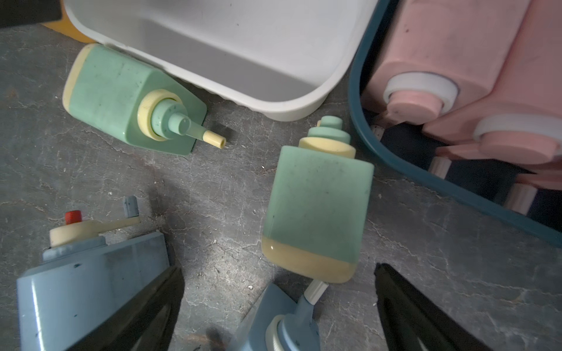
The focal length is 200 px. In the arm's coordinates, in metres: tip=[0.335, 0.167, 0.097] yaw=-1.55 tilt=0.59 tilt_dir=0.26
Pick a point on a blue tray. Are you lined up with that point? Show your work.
Blue tray: pixel (479, 182)
Going straight down, the gripper lands at: (281, 271)
Offset right in the picture ≈ 0.151 m
Offset up in the picture ≈ 0.050 m
Picture right, in the arm's axes = (cos(yaw), sin(yaw)) = (cos(-1.55), sin(-1.55)) = (0.021, -1.000)
Picture up, in the arm's axes = (-sin(yaw), cos(yaw)) = (1.000, 0.021)
Move = offset right × picture right + offset up × picture up = 0.151 × (0.021, -1.000) + 0.050 × (1.000, 0.021) = (0.053, -0.150) m
New position = tip + move = (0.335, 0.167) + (0.053, -0.150) = (0.388, 0.017) m
Distance to move = √(0.053² + (-0.150)²) = 0.159 m
Lined up (within 0.02 m)? 0.159 ≥ 0.02, so no
